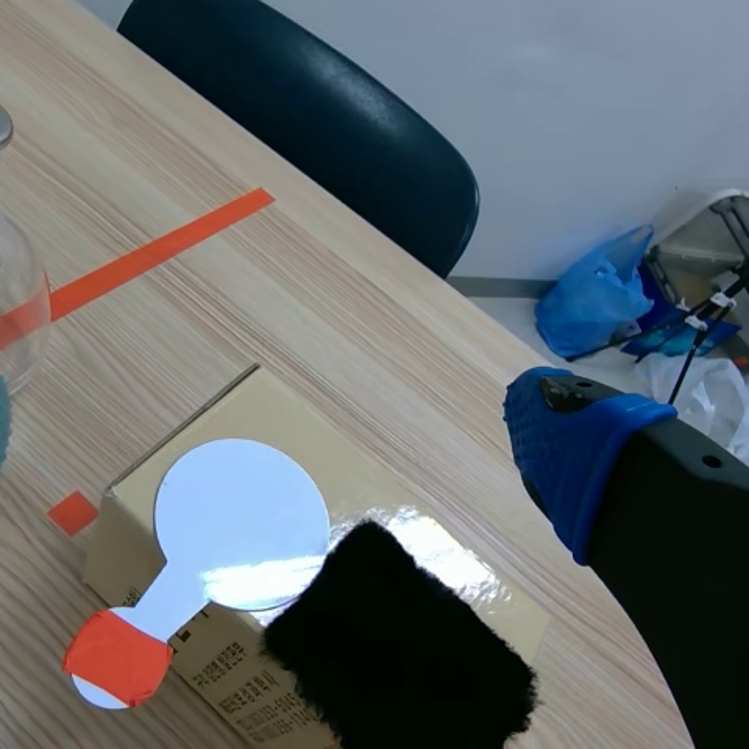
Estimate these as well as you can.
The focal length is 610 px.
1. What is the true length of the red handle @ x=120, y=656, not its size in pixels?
about 3.1 cm
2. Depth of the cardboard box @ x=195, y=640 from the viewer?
about 24.9 cm
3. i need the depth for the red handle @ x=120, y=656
about 19.2 cm
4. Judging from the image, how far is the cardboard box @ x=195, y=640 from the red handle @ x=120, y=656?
about 6.1 cm
